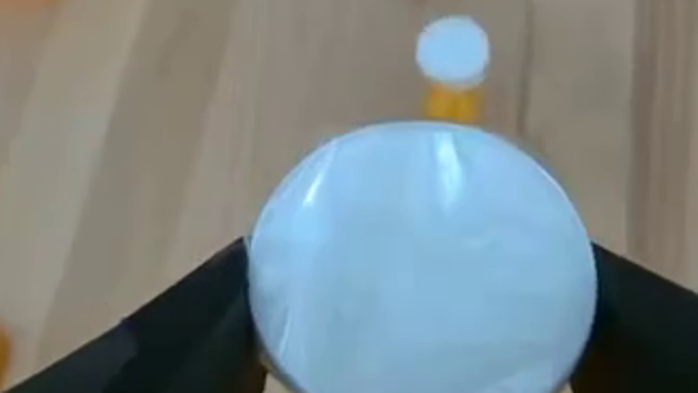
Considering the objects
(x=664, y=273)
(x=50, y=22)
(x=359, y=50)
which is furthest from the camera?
(x=50, y=22)

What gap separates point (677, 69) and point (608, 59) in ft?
0.10

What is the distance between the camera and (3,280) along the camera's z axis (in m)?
0.31

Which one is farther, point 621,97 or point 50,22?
point 50,22

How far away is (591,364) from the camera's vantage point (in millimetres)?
92

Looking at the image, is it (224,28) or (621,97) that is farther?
(224,28)

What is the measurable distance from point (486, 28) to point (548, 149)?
6.4cm

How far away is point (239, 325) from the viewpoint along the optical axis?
0.280 ft

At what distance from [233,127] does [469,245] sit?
0.24 meters

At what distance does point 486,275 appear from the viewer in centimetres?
8.8

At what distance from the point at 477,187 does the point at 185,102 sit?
0.25 metres

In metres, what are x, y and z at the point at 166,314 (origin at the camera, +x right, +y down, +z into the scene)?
(-0.020, 0.013, 0.079)

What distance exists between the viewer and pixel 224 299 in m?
0.08

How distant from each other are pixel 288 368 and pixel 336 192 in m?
0.02

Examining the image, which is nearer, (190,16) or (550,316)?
(550,316)

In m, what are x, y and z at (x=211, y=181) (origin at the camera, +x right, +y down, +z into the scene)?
(-0.061, -0.007, 0.310)

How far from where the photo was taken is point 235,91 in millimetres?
322

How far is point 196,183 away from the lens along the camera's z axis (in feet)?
1.02

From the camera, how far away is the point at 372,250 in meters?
0.09

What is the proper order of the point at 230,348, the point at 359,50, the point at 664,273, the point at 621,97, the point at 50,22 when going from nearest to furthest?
the point at 230,348 → the point at 664,273 → the point at 621,97 → the point at 359,50 → the point at 50,22

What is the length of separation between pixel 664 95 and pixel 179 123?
0.707ft

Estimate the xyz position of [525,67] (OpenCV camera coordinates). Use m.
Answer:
(0.078, -0.058, 0.306)

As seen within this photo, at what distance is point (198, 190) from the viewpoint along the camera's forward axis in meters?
0.31
